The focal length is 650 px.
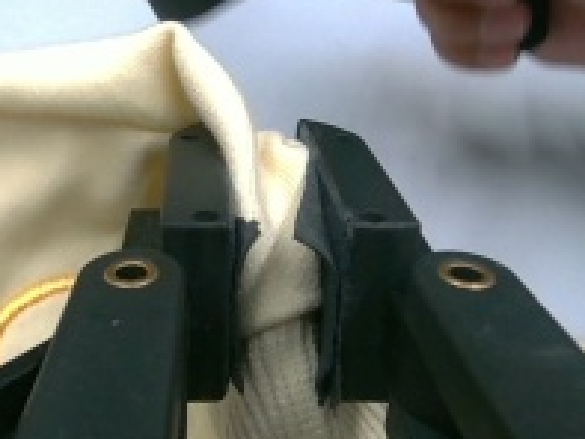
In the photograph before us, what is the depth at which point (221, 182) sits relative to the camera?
0.096 meters

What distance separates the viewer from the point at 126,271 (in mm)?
76

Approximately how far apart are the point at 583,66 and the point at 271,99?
12.5cm

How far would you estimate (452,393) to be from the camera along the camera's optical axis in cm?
6.7

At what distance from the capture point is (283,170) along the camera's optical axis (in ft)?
0.351

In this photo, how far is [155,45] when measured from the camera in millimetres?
116

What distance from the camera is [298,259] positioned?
0.097 meters

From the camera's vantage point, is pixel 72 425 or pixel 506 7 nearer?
pixel 72 425

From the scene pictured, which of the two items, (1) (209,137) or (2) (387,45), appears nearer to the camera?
(1) (209,137)

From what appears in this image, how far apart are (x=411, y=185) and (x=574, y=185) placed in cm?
6.9

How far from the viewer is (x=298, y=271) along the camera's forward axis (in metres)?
0.097

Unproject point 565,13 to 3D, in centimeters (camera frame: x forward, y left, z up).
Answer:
(21.1, -8.5, 6.5)

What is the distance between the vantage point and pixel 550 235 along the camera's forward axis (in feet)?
0.831

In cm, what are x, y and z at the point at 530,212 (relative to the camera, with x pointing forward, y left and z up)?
(26.2, -9.1, 0.3)

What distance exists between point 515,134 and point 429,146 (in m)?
0.043

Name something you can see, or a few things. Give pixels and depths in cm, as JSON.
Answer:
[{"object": "cream fabric", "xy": [268, 274], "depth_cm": 9.7}]

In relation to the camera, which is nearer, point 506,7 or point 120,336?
point 120,336
